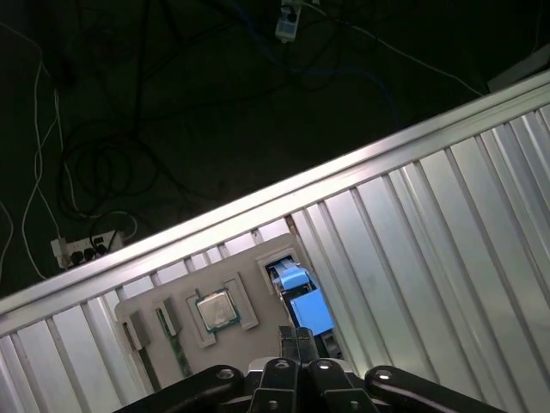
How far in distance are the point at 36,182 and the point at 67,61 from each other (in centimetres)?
44.2

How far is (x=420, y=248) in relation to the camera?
38.1 centimetres

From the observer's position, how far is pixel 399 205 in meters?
0.382

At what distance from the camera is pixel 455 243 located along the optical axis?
38.3 centimetres

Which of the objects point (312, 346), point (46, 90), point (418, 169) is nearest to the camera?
point (312, 346)

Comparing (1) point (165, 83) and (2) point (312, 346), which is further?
(1) point (165, 83)

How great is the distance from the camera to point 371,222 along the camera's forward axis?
37.9 centimetres

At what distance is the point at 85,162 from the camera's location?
3.882ft

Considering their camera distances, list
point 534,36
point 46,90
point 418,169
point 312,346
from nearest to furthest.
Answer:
point 312,346 < point 418,169 < point 46,90 < point 534,36

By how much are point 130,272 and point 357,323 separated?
25.5cm

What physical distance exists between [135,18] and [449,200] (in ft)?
4.156

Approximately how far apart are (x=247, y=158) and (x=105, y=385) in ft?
3.036

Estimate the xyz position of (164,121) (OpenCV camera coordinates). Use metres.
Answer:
(-0.389, -0.314, 1.194)

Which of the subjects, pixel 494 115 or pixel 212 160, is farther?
pixel 212 160

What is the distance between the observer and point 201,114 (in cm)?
120.1

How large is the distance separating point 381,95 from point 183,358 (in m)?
1.166

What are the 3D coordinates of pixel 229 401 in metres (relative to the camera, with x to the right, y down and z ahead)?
(-0.014, 0.058, 0.103)

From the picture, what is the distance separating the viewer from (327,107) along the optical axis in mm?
1226

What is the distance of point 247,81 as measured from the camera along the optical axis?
1213mm

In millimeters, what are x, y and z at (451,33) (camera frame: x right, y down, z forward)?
(663, -667, 1261)

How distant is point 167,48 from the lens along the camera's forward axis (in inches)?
47.29

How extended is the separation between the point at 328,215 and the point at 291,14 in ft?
3.610
